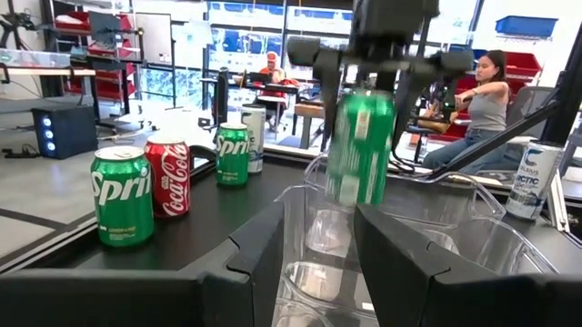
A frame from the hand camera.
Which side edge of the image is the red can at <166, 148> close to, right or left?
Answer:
Left
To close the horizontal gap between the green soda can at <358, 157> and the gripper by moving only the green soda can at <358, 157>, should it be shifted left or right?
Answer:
Left
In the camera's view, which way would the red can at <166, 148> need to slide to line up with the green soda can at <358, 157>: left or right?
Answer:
Right
